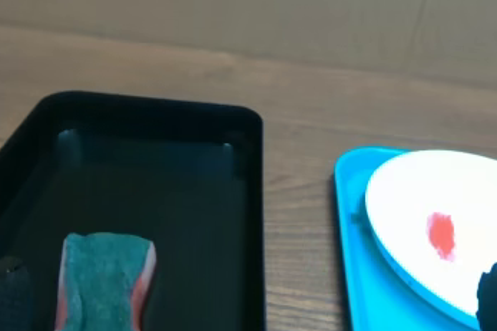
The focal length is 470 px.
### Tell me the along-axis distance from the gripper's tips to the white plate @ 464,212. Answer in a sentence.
Measured along the approach axis, the fingertips are short of the white plate @ 464,212 by 23.5 centimetres.

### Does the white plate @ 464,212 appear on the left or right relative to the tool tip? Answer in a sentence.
Relative to the end effector, the white plate @ 464,212 falls on the right.

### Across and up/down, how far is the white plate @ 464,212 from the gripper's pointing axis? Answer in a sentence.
The in-plane displacement from the gripper axis to the white plate @ 464,212 amounts to 16.8 centimetres right and 16.2 centimetres down.

